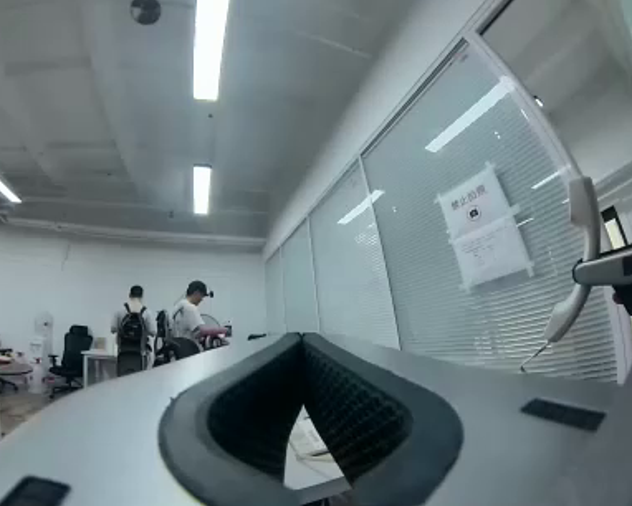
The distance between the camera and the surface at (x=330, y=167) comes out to 2.3 meters.
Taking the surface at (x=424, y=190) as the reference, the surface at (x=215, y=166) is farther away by 2.3 meters.
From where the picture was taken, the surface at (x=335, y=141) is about 2.2 meters away.
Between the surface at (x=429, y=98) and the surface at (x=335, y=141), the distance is 1.1 meters.
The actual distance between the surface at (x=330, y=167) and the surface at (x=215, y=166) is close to 2.3 meters.
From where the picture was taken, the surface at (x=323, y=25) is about 1.7 meters away.
